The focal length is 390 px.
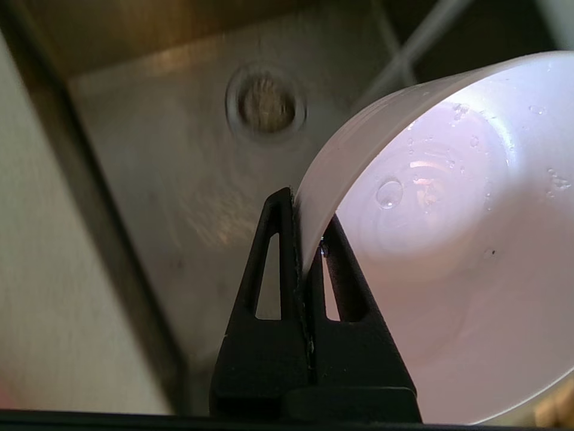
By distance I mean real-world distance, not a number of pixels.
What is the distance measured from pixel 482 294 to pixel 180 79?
442 millimetres

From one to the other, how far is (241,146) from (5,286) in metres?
0.35

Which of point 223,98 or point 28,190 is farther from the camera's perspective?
point 223,98

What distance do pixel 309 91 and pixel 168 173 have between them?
0.24 metres

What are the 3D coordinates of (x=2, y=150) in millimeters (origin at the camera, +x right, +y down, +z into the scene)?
(-180, -41, 234)

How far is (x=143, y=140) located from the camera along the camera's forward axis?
47.4cm

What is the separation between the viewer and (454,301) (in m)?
0.17

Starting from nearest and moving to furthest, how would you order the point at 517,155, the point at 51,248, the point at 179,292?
the point at 517,155 → the point at 51,248 → the point at 179,292

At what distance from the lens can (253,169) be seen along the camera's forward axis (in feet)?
1.71

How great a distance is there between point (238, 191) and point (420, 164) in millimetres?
367

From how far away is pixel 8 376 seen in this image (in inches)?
8.46

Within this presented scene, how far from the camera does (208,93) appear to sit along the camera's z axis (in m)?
0.51

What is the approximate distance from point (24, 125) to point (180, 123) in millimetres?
262

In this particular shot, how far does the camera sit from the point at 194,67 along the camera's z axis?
0.50m

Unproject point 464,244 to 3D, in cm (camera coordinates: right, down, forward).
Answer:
(7.6, 1.3, 17.5)

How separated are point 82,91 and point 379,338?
0.46 metres

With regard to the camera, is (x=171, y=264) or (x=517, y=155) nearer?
(x=517, y=155)

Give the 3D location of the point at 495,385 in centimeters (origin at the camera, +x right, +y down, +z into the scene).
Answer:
(7.7, 6.3, 14.9)

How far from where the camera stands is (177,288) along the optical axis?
46.1 centimetres

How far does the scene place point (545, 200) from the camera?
0.530ft

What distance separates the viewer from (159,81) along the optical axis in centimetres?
48.3

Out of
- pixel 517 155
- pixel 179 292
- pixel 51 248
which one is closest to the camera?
pixel 517 155
